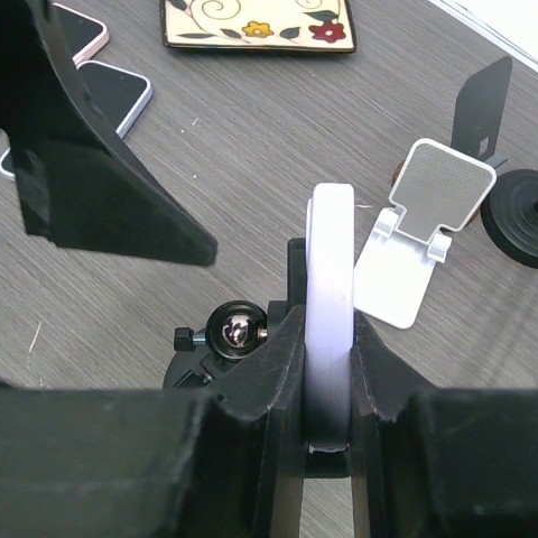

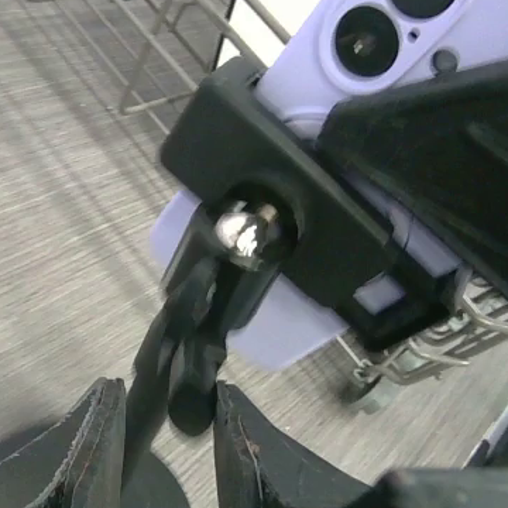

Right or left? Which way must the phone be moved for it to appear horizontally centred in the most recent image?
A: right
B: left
B
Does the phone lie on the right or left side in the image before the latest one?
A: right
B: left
B
